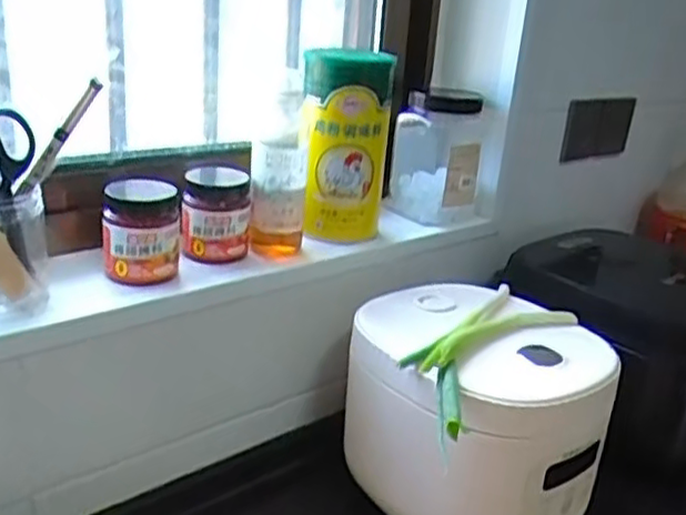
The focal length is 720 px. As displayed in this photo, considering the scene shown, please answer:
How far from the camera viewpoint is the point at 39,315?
59.9 cm

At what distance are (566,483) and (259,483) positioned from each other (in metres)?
0.321

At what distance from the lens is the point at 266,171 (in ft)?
2.397

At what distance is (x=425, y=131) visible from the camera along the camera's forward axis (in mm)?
932

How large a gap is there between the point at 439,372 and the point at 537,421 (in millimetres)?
87

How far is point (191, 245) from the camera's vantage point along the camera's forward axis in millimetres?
707

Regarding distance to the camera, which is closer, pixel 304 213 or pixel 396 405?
pixel 396 405

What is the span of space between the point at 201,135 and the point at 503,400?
52.5cm

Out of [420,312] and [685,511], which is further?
[685,511]

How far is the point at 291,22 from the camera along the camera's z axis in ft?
3.107

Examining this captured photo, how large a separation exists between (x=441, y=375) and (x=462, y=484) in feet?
0.324

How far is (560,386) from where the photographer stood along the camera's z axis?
58.8cm

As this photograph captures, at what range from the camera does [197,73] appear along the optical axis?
2.972ft

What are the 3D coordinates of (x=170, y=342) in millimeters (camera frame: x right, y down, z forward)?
(-173, 85, 718)

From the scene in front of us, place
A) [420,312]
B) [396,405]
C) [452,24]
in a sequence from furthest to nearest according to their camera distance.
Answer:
1. [452,24]
2. [420,312]
3. [396,405]

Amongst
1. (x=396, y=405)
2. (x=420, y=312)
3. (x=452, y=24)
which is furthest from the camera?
(x=452, y=24)

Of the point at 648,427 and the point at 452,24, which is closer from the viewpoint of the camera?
the point at 648,427

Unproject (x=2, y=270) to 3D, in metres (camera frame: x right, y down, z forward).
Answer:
(-0.279, 0.010, 0.586)

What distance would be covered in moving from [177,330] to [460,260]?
38.7cm

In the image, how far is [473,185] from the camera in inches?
36.44

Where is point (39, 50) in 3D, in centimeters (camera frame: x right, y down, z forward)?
(-36.4, -24.8, 85.9)

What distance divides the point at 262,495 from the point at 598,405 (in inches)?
14.36

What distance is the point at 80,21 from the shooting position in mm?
812
